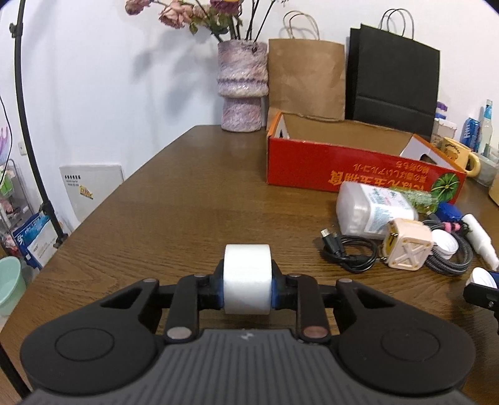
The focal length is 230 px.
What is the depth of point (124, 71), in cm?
61.3
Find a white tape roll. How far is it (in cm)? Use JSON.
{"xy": [246, 263], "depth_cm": 11.6}
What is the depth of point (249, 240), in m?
0.233
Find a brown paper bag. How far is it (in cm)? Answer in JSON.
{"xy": [305, 69], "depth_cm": 51.2}
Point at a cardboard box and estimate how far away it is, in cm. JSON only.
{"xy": [309, 154], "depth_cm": 29.2}
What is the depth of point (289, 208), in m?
0.282
